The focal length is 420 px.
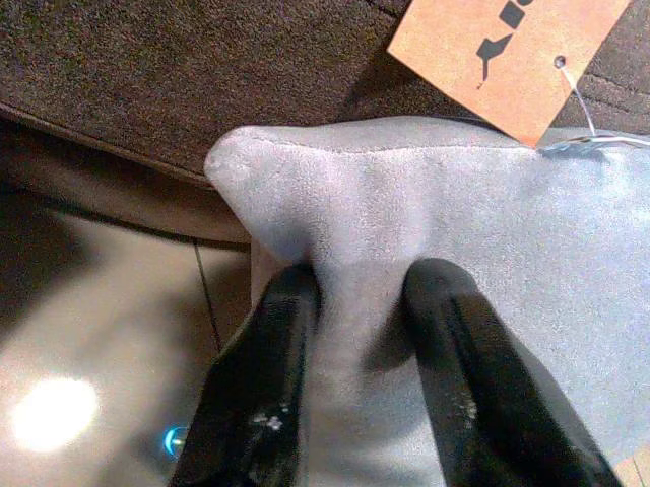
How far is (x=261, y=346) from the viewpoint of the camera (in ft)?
0.22

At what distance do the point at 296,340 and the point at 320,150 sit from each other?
4.4cm

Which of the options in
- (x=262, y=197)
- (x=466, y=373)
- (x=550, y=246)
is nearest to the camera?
(x=466, y=373)

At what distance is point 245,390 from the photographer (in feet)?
0.20

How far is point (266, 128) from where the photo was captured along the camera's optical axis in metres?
0.10

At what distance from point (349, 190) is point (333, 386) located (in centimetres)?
4.7

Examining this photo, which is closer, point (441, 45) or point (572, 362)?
point (441, 45)

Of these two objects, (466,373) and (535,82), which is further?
(535,82)

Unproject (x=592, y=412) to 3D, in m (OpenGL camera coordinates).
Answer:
(0.080, -0.052, -0.125)

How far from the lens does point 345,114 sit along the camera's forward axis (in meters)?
0.11

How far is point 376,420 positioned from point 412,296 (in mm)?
37

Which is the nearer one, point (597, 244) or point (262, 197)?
point (262, 197)

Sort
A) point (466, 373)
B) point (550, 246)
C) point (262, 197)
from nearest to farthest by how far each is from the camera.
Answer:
point (466, 373) < point (262, 197) < point (550, 246)

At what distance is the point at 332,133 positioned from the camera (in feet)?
0.33

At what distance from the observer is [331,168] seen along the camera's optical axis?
0.09m

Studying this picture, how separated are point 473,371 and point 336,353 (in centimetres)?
4.0

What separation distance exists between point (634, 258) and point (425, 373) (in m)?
0.08

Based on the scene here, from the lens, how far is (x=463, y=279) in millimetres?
89

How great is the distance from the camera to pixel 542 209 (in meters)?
0.11

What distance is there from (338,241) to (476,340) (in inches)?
1.46

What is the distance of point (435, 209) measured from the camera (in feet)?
0.34

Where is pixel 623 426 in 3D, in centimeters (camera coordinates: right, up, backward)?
(9.3, -5.8, -13.0)

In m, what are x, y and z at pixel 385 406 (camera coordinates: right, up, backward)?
(0.015, -0.041, -0.104)
